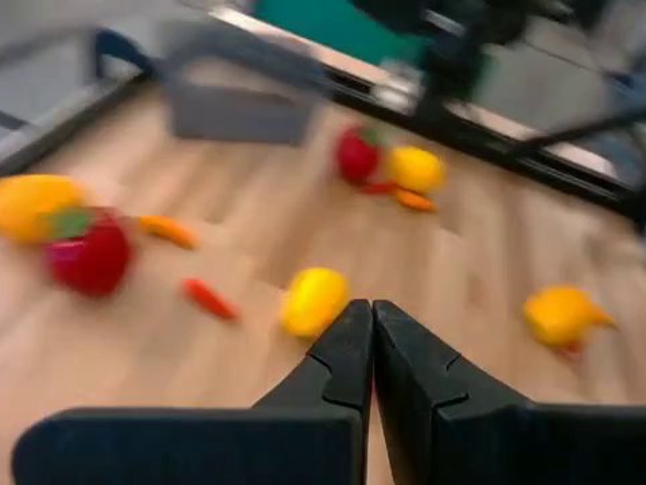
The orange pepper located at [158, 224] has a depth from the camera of 401 millimetres.
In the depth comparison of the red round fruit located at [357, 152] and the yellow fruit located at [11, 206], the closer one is the yellow fruit.
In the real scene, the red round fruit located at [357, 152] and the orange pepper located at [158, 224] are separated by 234 millimetres, point to point.
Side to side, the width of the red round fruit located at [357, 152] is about 49 millimetres.
